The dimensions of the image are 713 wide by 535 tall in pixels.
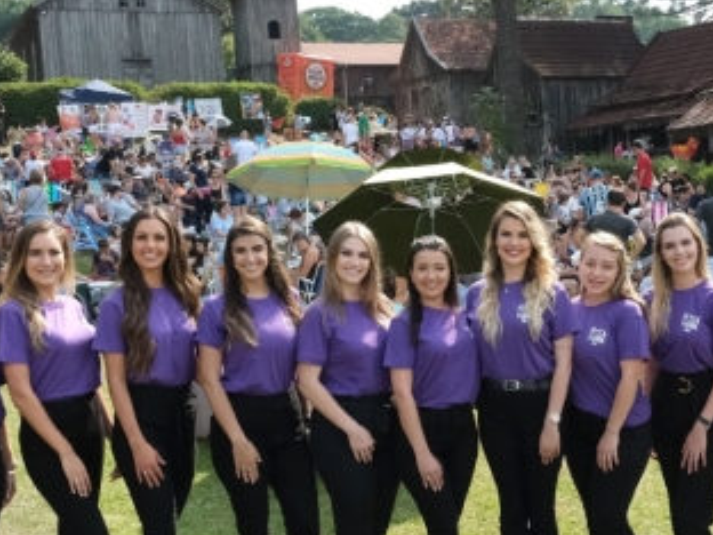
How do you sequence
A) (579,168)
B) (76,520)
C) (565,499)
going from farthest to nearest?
(579,168), (565,499), (76,520)

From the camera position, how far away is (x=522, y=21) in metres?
37.0

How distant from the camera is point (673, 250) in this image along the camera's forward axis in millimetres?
4482

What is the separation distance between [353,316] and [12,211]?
13.0 meters

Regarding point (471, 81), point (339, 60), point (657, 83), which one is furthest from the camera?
point (339, 60)

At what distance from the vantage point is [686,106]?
30.5 meters

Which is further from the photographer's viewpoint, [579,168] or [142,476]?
[579,168]

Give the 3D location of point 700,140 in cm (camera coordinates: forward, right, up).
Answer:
(2909, 920, 341)

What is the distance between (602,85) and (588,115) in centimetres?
140

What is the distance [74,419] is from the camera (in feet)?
14.2

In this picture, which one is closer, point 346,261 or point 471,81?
point 346,261

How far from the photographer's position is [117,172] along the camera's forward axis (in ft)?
71.3

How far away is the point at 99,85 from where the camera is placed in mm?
30866

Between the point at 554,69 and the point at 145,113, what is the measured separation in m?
14.0

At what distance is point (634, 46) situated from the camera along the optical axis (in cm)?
3711

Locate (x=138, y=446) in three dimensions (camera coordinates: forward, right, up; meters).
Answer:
(4.30, -0.82, -0.68)

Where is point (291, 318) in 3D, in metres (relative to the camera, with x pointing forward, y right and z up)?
(4.56, -0.26, -0.21)

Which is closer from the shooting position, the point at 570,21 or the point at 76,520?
the point at 76,520

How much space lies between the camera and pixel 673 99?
31.4m

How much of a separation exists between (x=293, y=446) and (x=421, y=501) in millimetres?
566

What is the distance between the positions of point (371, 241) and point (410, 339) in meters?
0.43

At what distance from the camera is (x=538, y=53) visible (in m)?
35.9

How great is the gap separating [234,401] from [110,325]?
0.56 m
